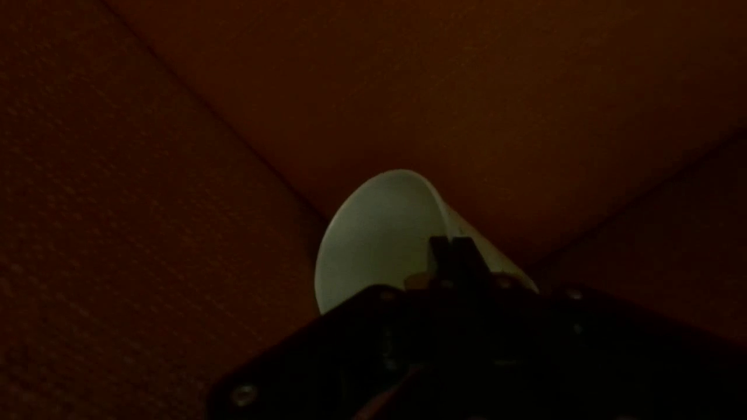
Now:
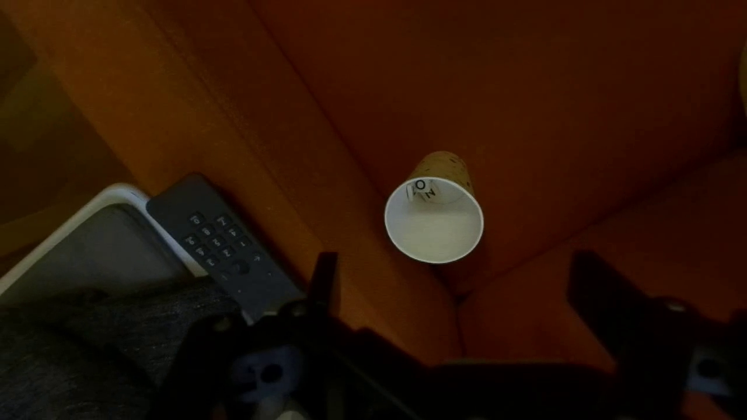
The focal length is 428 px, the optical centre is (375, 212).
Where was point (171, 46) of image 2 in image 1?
out of view
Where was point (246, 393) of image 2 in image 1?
on the gripper
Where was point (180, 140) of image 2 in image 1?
out of view
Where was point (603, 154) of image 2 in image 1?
[717, 46]
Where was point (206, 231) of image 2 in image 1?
out of view
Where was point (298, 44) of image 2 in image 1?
out of view
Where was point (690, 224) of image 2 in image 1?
out of view
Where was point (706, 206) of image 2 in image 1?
out of view
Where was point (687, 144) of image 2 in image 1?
out of view
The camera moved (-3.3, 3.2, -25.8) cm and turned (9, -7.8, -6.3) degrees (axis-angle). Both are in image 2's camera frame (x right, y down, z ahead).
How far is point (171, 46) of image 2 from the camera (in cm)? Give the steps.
Match in image 1: out of view, so can't triangulate
Estimated depth ≈ 26.9 cm
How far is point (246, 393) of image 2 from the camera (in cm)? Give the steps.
Match in image 1: it moves with the camera, so can't triangulate
Estimated depth ≈ 11.1 cm
